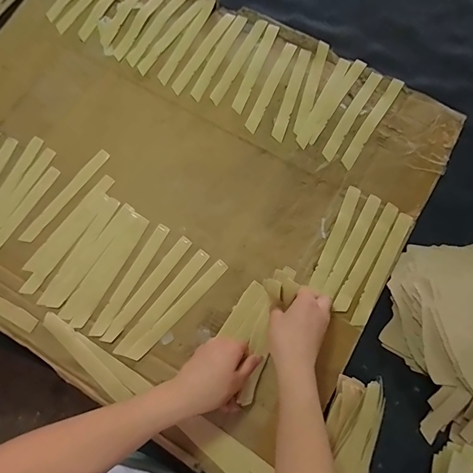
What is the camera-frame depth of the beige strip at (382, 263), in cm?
51.9
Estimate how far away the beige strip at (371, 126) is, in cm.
57.5
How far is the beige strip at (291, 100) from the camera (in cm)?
59.2
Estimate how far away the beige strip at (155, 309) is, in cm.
51.1
